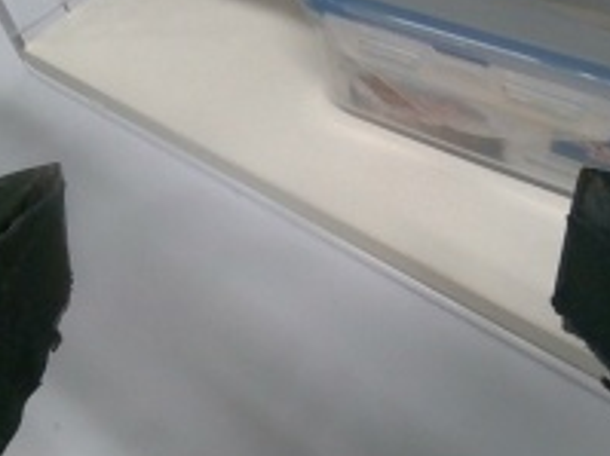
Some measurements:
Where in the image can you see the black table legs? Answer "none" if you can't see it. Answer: none
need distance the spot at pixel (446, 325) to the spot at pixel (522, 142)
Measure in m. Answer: 0.056 m
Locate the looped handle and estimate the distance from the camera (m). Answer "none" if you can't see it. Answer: none
